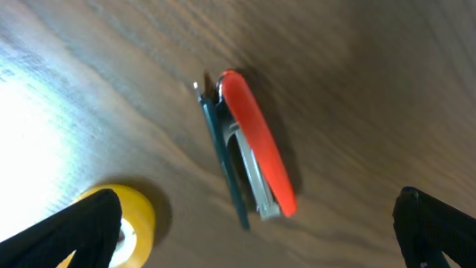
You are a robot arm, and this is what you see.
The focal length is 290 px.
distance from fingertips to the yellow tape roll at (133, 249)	0.12 m
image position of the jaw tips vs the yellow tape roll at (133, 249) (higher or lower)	higher
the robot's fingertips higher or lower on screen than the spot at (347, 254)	higher
